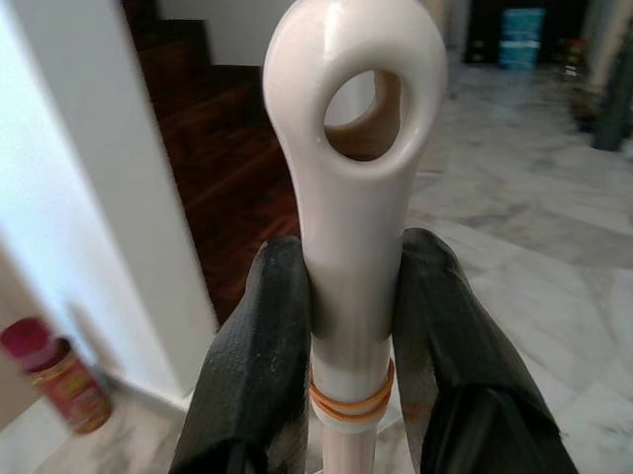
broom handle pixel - (350, 198)
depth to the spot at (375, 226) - 7 centimeters
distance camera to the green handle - no green handle in this image
